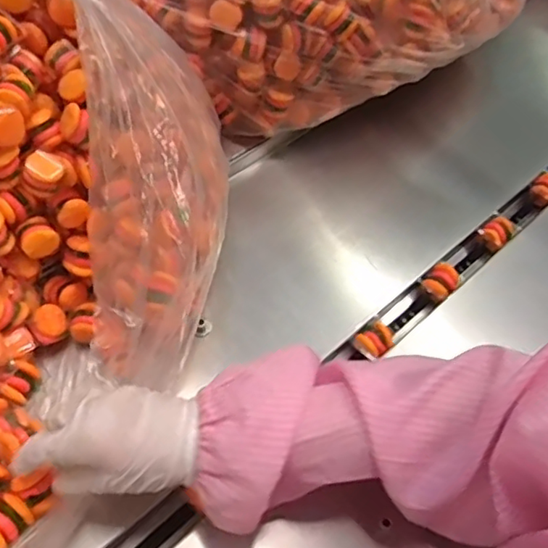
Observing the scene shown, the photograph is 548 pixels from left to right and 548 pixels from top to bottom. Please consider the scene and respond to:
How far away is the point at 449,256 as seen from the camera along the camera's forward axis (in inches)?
26.46

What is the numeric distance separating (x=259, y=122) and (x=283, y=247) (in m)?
0.920

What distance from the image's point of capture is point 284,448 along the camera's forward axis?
1.203ft

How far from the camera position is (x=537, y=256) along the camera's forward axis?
4.715ft

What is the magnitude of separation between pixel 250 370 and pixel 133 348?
0.132 metres

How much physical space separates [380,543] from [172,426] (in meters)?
0.200

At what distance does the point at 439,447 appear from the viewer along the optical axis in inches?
14.80

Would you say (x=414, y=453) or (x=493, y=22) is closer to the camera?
(x=414, y=453)

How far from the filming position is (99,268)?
48.5cm

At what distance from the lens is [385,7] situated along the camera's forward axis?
1.875ft

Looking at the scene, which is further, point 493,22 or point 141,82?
point 493,22

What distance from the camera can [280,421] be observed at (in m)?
0.374

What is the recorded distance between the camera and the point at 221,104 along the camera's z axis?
2.037ft

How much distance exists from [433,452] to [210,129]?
1.131ft

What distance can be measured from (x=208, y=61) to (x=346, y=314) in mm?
1143

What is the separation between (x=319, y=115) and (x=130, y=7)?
0.233 m

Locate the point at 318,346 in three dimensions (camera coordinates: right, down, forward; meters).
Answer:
(0.129, 0.209, 1.658)

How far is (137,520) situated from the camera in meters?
0.449

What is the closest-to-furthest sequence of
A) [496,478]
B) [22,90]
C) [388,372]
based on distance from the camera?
[496,478], [388,372], [22,90]

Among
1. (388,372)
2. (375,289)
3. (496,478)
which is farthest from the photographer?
(375,289)

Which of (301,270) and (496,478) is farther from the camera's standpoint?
(301,270)

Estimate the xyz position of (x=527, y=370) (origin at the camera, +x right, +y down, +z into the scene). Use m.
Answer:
(0.156, 0.060, 0.352)

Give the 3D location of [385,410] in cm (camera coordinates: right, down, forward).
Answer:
(7.3, 8.9, 37.4)
